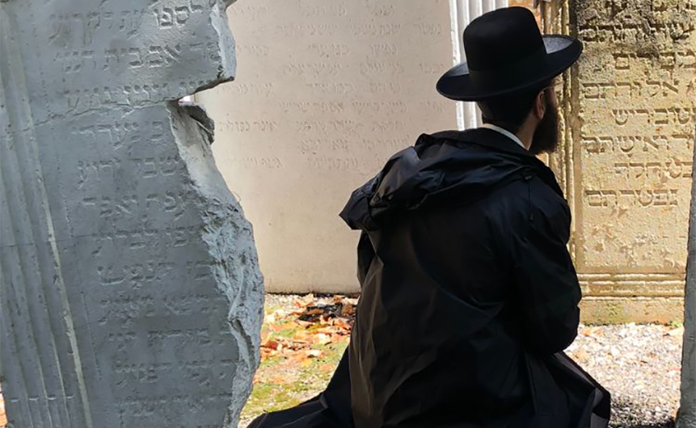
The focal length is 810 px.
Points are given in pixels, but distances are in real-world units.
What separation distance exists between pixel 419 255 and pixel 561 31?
9.47ft

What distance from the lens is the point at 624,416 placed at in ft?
12.7

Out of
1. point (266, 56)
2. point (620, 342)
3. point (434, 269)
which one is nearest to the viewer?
point (434, 269)

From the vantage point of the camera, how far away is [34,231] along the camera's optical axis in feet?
8.78

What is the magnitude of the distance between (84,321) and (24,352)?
23 cm

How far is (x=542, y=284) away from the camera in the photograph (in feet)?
7.79

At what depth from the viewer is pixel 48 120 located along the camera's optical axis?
102 inches

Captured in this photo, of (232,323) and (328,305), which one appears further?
(328,305)

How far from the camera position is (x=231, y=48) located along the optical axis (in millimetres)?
2637

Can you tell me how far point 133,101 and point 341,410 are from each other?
4.33 feet

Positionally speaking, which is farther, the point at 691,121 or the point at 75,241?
the point at 691,121

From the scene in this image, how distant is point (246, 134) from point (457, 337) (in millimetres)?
3706

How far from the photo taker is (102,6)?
2529 millimetres

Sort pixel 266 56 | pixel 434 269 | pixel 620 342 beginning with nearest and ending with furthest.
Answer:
pixel 434 269
pixel 620 342
pixel 266 56

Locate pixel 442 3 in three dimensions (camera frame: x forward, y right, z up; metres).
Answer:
(5.42, 0.63, 1.40)

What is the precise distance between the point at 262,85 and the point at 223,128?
42 cm

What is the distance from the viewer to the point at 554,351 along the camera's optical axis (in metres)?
2.52

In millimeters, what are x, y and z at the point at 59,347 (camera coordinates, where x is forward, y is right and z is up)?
(2764, -980, -451)

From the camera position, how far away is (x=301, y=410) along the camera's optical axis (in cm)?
308

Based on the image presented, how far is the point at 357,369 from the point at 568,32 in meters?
2.92

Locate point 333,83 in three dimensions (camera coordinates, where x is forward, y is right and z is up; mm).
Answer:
(5707, -104, 917)

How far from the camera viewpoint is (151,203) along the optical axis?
2666 mm

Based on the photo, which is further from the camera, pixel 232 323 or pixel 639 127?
pixel 639 127
